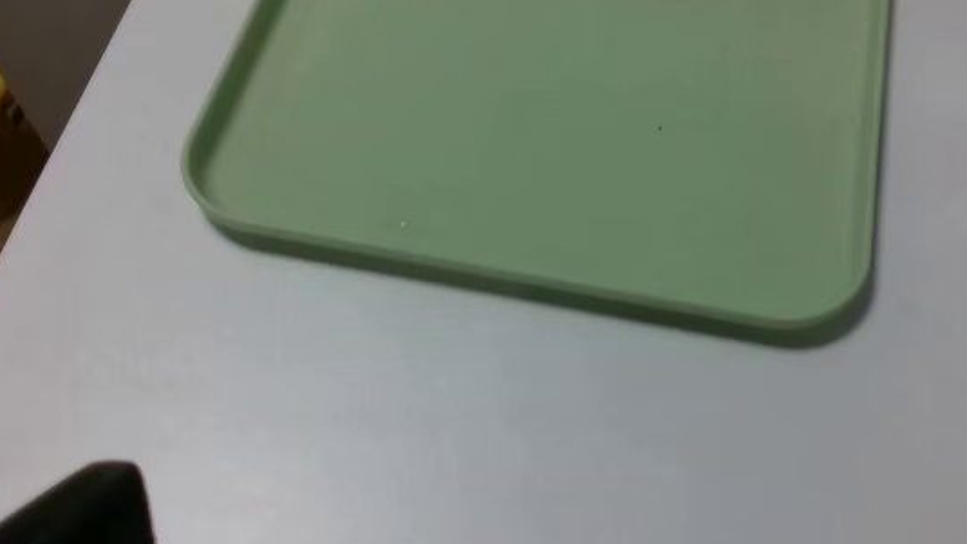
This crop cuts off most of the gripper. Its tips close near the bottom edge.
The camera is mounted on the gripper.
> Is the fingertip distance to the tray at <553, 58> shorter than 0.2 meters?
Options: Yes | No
No
